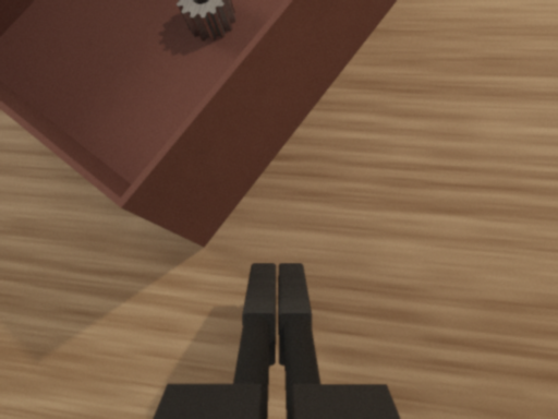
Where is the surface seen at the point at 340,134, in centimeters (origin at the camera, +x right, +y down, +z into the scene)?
(2.9, -3.6, 18.3)

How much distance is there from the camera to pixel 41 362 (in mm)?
174

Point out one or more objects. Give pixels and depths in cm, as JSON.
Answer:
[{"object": "gear", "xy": [207, 16], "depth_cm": 18.7}]

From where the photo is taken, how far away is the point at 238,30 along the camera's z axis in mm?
201

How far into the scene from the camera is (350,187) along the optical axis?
6.92 inches

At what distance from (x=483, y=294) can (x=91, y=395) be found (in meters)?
0.174

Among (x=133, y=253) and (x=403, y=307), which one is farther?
(x=133, y=253)

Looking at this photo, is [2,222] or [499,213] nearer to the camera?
[499,213]

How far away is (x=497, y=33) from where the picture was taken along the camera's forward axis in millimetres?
185

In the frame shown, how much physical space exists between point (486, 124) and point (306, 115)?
0.271 feet

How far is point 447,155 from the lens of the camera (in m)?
0.174

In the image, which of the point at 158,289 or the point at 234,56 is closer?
the point at 158,289

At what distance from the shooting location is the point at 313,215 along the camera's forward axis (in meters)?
0.175

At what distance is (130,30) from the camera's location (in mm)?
210

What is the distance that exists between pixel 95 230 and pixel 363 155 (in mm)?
134

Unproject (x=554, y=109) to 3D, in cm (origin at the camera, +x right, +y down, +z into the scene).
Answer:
(12.5, -4.5, 17.3)

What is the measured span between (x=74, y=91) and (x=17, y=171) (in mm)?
52

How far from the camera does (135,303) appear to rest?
0.574 ft
